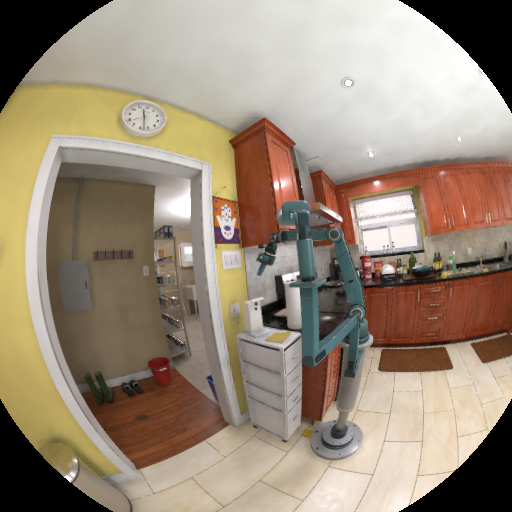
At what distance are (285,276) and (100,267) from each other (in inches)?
76.68

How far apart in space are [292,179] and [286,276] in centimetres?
80.2

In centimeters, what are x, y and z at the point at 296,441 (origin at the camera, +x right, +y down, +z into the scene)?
(29.2, 133.8, 74.1)

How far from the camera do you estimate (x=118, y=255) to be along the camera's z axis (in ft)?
5.131

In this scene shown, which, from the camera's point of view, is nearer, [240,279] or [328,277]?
[240,279]

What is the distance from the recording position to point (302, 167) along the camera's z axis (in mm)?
1623

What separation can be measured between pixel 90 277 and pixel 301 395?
87.37 inches

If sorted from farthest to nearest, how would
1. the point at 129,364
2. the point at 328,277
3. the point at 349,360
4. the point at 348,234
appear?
the point at 328,277
the point at 348,234
the point at 129,364
the point at 349,360

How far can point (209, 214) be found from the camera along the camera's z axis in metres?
1.030

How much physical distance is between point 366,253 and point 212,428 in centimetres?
292.9

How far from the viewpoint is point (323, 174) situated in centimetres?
189.8

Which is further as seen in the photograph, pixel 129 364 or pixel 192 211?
pixel 129 364

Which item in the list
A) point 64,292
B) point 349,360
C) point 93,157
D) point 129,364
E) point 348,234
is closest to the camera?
point 349,360

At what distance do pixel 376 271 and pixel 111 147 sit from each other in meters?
3.042

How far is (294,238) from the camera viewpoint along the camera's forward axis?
2.773ft

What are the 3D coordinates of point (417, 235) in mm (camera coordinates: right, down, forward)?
(2459, -312, 1881)

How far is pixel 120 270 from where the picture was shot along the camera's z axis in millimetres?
1582

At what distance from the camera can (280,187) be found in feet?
3.605

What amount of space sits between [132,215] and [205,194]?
137.8 cm

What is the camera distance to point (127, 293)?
5.297 feet

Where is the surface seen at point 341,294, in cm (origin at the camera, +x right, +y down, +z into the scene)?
(86.9, 39.1, 162.3)

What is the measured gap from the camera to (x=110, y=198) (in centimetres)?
150.0

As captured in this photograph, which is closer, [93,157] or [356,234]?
[93,157]
